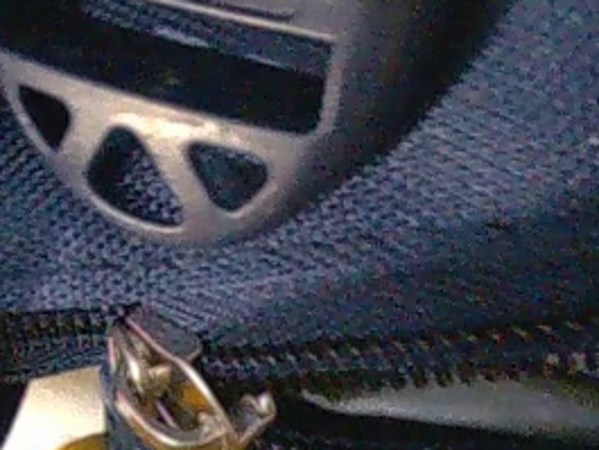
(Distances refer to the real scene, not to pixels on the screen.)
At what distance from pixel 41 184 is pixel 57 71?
0.038 feet

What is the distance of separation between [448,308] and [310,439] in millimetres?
18

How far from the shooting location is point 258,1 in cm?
6.0

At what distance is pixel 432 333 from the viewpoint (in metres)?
0.072

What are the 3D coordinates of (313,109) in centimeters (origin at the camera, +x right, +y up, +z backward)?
(0.1, 0.8, -6.2)

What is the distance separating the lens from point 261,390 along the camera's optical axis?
0.076 metres

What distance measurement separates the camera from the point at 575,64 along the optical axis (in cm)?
6.3

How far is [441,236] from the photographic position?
0.068 meters

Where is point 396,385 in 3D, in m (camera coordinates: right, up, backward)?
(0.007, -0.013, -0.074)

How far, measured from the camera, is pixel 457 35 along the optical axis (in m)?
0.063

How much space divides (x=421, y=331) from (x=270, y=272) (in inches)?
0.50

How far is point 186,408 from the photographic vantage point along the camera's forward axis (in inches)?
3.02

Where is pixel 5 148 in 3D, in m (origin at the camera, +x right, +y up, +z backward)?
(-0.024, 0.006, -0.071)

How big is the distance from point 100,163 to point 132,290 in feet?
0.041

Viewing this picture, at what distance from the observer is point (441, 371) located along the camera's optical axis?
72mm

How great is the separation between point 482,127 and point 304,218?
0.014m

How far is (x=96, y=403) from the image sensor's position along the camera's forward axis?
10.7 centimetres

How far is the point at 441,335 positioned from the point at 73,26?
0.037 meters
